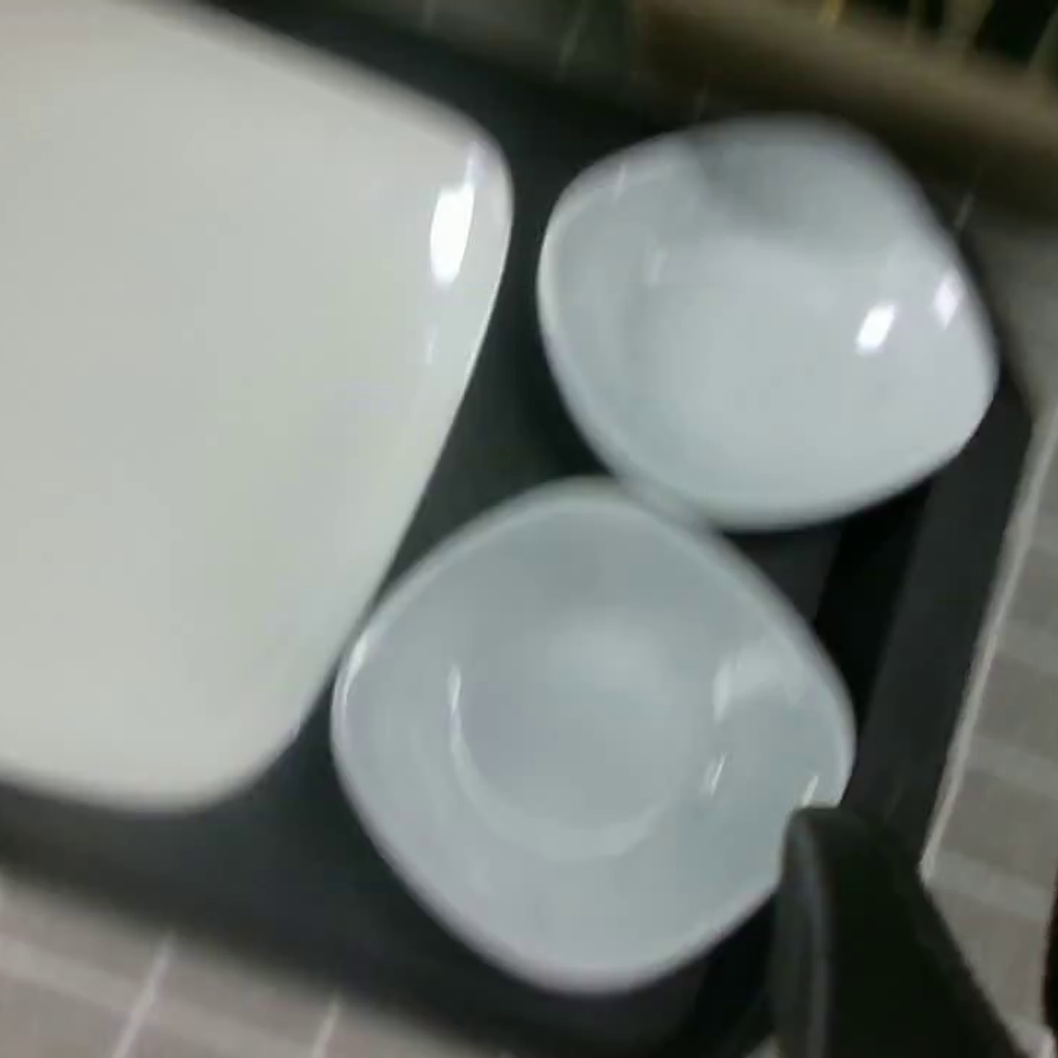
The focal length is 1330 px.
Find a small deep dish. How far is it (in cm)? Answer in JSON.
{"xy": [591, 700], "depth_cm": 37.3}
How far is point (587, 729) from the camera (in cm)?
37.1
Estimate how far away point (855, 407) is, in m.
0.40
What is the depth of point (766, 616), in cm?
35.8
